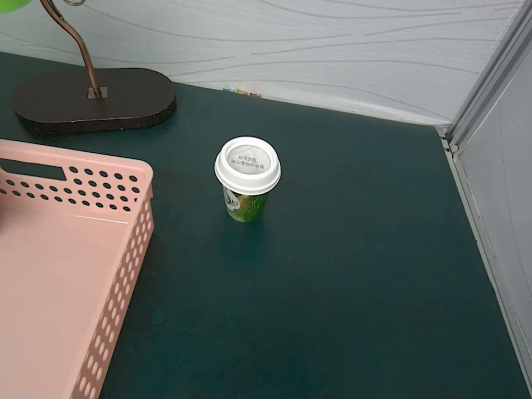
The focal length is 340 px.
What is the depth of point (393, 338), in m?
0.363
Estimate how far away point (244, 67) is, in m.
0.560
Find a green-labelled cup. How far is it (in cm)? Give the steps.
Position in the image: (246, 162)
Opposite edges: (222, 186), (280, 168)
Size in the image = sqrt((280 - 222)^2 + (186 - 168)^2) = 61 px
True size: about 6.6 cm
Distance = focal length * true size / size in the image = 340 * 6.6 / 61 = 36.8 cm
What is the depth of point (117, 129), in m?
0.488
